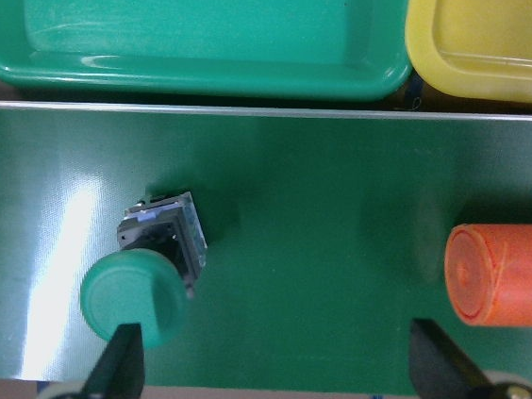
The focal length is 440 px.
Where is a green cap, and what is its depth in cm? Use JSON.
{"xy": [132, 286], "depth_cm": 15.0}
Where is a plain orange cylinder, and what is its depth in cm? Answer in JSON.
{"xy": [490, 259], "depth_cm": 18.4}
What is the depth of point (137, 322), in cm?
15.3
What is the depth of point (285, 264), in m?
0.22
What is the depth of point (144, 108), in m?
0.21
